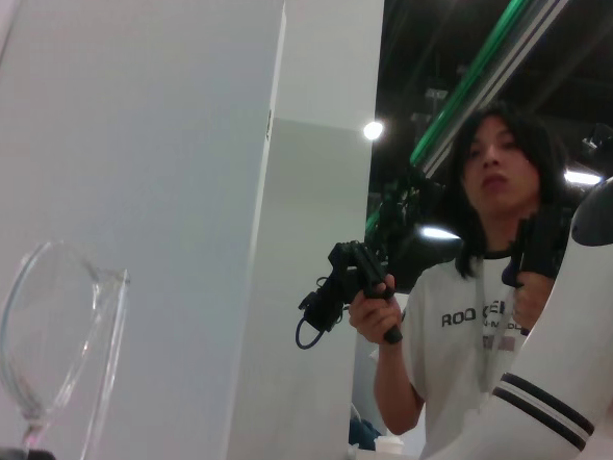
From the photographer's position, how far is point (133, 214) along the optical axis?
31.21 inches

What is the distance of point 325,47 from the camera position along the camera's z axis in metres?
2.16

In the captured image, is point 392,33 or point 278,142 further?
point 392,33

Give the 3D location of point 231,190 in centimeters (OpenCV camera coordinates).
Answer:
(-9.8, -5.1, 82.6)

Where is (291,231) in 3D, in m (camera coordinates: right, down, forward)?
(-0.044, 0.005, 1.927)

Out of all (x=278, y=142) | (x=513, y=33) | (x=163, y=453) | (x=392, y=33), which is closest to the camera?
(x=163, y=453)

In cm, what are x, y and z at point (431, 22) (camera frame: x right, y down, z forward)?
(84.1, -140.4, 433.1)

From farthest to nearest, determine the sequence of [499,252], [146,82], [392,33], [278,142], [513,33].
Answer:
[392,33] > [513,33] > [278,142] > [499,252] > [146,82]

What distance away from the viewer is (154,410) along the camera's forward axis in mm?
717

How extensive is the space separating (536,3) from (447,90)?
1.52 m

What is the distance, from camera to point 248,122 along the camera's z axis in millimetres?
866

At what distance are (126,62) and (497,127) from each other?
2.188 feet

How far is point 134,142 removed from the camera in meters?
0.83

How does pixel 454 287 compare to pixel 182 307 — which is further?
pixel 454 287

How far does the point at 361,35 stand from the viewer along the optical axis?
86.54 inches

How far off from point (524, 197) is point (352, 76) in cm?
113.0

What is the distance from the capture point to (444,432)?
108.1 cm

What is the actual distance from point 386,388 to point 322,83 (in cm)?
125.2

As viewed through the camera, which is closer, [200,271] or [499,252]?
[200,271]

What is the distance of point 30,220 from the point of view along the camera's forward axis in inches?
30.38

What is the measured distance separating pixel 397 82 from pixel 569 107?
1.30 m

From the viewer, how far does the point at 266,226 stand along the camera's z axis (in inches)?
75.78

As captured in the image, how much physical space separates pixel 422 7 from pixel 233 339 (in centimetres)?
391.1
